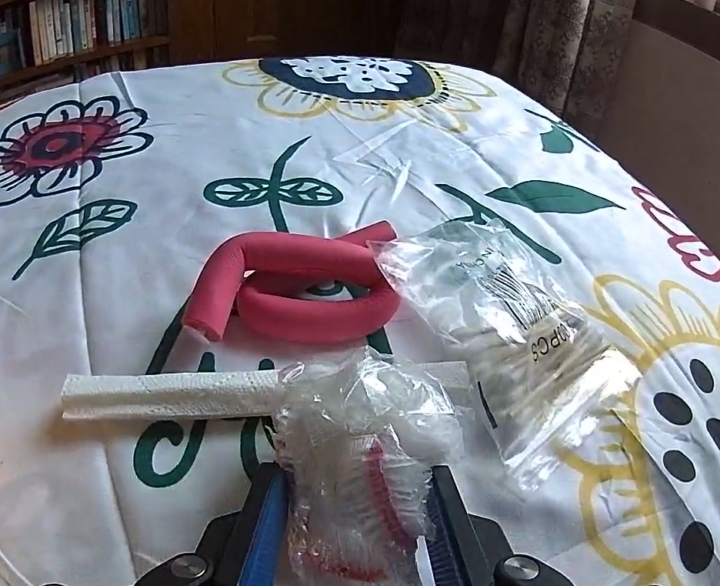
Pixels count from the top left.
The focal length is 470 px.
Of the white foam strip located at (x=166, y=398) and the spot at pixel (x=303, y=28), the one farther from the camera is the spot at pixel (x=303, y=28).
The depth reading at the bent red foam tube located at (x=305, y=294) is 0.182 meters.
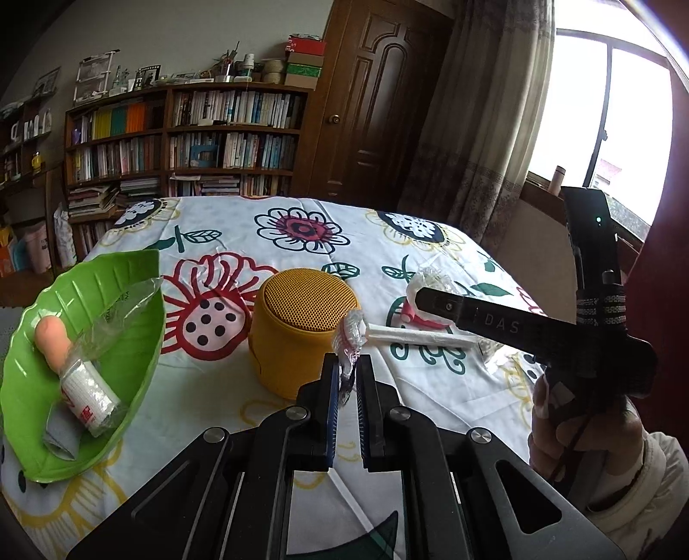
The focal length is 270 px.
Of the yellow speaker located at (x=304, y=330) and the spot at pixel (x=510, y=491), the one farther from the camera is the yellow speaker located at (x=304, y=330).
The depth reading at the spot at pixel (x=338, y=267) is 0.347 meters.
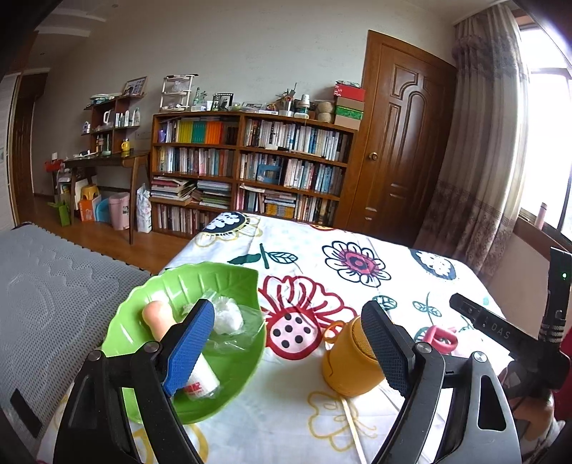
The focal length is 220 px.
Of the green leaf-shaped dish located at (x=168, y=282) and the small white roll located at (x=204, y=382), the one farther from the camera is the green leaf-shaped dish.
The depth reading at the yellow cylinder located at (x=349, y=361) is 0.174 meters.
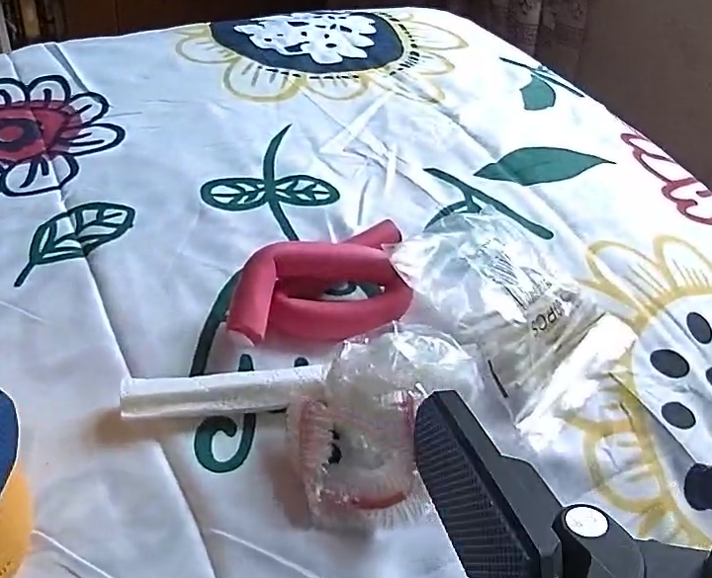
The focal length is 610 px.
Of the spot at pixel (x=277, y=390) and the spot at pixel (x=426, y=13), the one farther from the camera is the spot at pixel (x=426, y=13).
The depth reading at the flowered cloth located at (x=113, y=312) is 0.237 meters.
